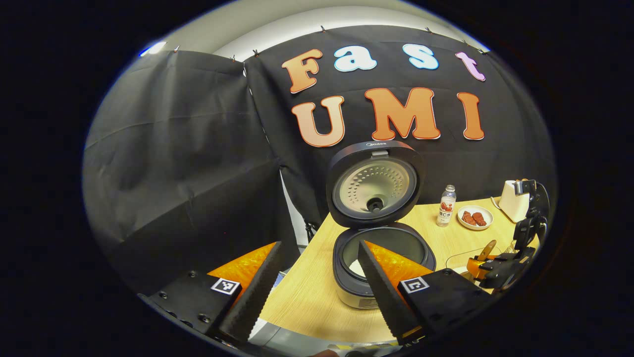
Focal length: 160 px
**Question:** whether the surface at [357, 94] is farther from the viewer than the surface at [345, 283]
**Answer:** Yes

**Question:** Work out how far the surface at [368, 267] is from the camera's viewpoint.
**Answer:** 10.6 cm.

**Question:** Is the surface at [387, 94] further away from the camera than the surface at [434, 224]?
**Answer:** Yes

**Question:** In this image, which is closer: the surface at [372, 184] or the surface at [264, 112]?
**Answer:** the surface at [372, 184]

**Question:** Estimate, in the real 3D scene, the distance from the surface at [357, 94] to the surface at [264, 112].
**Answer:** 62.6 cm or so.

